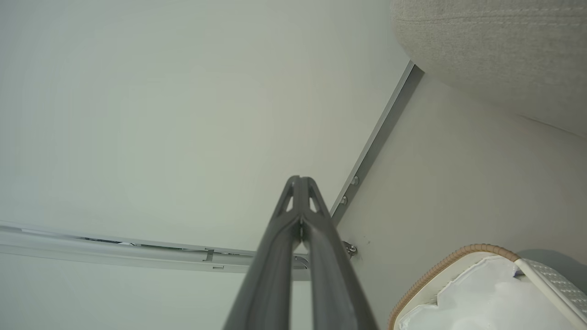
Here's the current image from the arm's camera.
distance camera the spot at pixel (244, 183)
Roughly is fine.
76 cm.

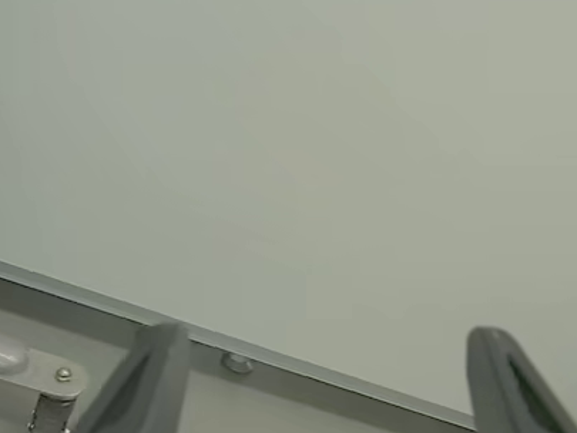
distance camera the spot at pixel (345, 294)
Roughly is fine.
73 cm.

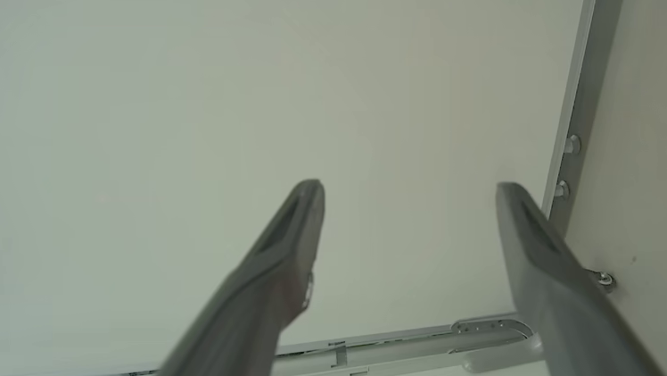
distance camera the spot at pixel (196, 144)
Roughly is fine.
70 cm.

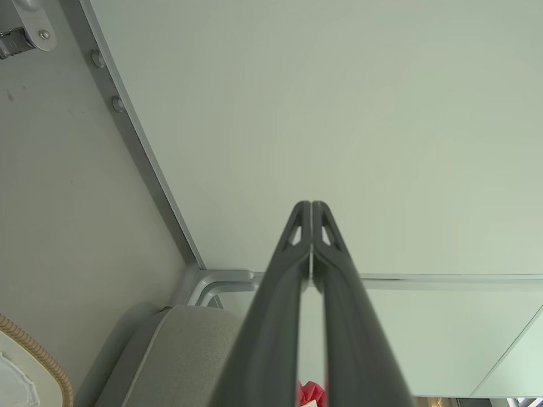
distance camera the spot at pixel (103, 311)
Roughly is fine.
65 cm.

